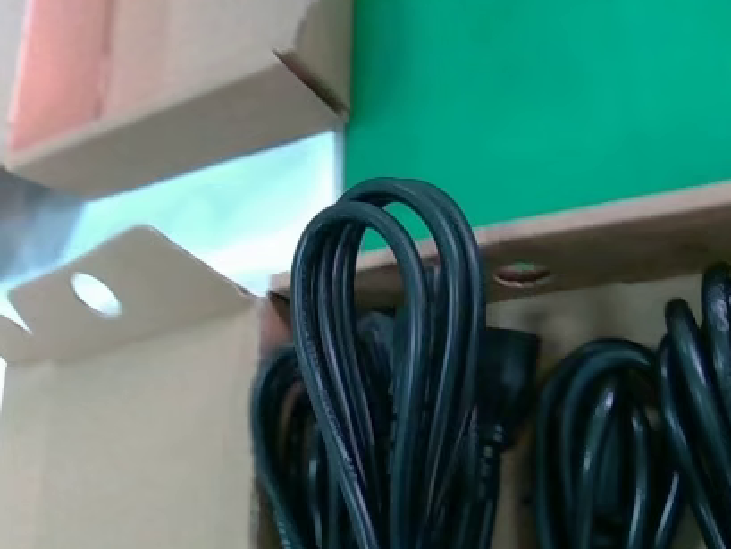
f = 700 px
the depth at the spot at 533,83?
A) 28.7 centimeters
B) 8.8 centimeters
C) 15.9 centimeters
A) 28.7 centimeters
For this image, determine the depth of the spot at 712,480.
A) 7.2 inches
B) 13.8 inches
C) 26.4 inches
A) 7.2 inches
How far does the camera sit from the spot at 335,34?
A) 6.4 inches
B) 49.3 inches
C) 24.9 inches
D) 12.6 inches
D) 12.6 inches
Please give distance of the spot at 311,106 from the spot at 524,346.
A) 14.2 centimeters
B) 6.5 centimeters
A) 14.2 centimeters
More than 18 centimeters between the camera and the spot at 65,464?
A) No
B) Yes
B) Yes
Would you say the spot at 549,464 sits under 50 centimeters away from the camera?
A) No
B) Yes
B) Yes
